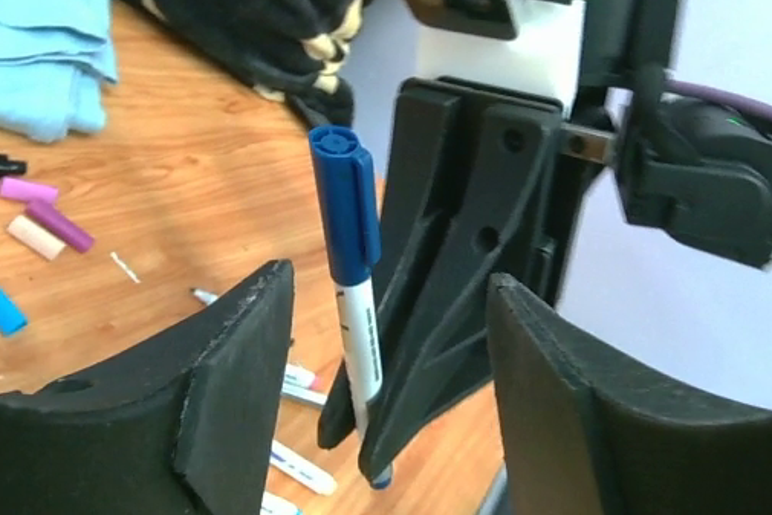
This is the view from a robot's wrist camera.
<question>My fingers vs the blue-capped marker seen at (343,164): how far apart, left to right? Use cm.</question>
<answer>Approximately 1.0 centimeters to the left.</answer>
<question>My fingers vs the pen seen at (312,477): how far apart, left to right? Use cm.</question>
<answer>Approximately 5.1 centimeters to the left.</answer>
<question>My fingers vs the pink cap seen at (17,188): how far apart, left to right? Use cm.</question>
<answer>Approximately 22.6 centimeters to the left.</answer>
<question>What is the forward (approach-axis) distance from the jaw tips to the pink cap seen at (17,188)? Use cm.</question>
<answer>Roughly 14.9 centimeters.</answer>
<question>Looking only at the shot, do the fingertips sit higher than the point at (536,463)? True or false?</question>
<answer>True.</answer>
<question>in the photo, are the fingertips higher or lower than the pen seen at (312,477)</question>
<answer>In the photo, the fingertips appear higher than the pen seen at (312,477).</answer>
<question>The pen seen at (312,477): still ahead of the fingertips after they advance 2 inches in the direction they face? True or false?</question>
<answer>false</answer>
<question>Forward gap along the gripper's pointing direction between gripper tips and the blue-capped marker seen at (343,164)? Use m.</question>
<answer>Estimated 0.010 meters.</answer>
